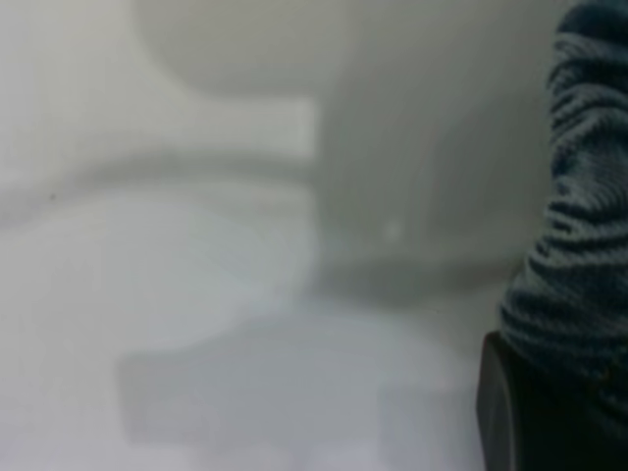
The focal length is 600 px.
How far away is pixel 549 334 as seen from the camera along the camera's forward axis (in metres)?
0.11

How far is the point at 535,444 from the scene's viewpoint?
0.288ft

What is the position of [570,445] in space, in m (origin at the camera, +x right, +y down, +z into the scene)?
(0.036, 0.029, 0.087)

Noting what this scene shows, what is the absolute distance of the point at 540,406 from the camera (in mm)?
98

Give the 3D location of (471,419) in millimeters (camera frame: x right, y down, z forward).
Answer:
(33, 39, 133)

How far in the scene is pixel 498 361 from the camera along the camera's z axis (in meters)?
0.12

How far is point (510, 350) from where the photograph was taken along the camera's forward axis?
0.12 metres

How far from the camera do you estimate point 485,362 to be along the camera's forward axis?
0.414 feet

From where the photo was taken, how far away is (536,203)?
0.13 metres

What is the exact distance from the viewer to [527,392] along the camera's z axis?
0.10 metres

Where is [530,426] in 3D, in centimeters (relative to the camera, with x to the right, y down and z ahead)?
(3.2, 2.8, 9.2)

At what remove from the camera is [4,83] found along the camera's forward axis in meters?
0.11
